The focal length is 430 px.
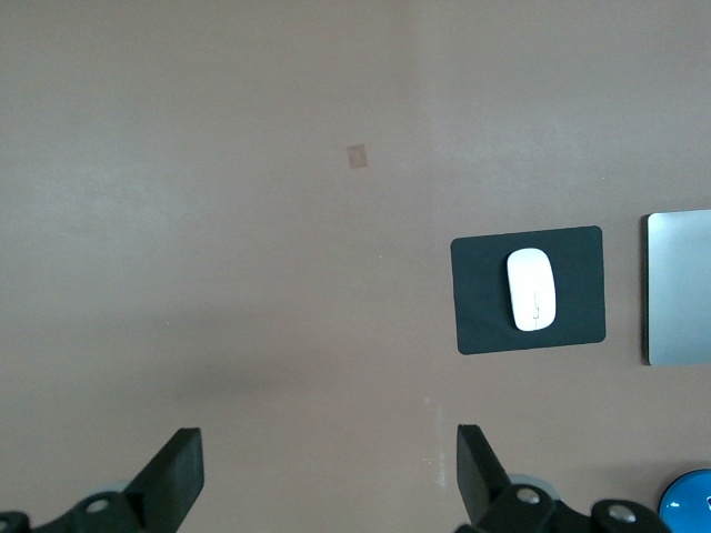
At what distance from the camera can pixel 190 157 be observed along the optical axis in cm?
57.3

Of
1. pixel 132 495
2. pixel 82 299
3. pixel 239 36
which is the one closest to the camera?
pixel 132 495

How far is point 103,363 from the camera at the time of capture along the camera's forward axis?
1.976 feet

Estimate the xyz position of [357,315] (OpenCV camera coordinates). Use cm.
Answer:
(-0.3, 6.1, 59.3)

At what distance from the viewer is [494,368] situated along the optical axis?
600 millimetres

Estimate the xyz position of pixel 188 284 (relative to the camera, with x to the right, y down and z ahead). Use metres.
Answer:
(-0.235, 0.019, 0.590)

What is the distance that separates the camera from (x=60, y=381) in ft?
1.99

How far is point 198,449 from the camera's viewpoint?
0.15 m

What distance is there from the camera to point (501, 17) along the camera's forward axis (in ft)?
1.81

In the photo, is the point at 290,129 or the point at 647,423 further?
the point at 647,423

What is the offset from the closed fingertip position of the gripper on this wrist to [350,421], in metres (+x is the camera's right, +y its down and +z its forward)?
(-0.002, 0.150, 0.445)

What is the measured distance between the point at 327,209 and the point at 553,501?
504 mm

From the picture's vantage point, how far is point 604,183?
1.881 ft

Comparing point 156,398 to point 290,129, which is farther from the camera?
point 156,398

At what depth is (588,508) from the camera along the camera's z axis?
620 mm

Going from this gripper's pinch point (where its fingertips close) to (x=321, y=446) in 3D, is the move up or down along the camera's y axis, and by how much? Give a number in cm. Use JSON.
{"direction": "down", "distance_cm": 18.9}

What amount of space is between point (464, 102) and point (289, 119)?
23.2cm

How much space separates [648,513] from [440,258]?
0.50 metres

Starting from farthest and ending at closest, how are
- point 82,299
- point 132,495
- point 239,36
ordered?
point 82,299, point 239,36, point 132,495

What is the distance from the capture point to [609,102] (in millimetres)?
563

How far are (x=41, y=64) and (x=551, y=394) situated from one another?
82.1cm

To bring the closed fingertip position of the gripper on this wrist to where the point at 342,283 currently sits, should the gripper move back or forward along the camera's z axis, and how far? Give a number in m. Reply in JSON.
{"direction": "forward", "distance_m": 0.425}

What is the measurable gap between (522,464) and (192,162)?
0.62 m

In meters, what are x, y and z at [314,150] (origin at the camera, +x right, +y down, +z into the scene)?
(-0.058, -0.160, 0.571)

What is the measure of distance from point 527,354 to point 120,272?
0.57 meters

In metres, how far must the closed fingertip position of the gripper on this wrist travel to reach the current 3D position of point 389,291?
0.43
